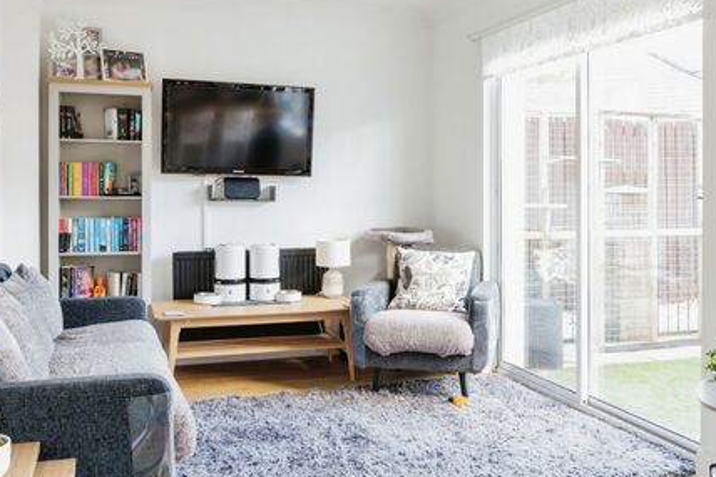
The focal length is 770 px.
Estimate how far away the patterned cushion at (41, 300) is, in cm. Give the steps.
Opposite edges: (14, 270), (63, 326)
Physical span ≈ 35.0 cm
Apparent span = √((63 − 14)² + (326 − 270)²) = 74 px
Distance = focal length × physical span ÷ apparent span = 770 × 35.0 ÷ 74 = 364.2 cm
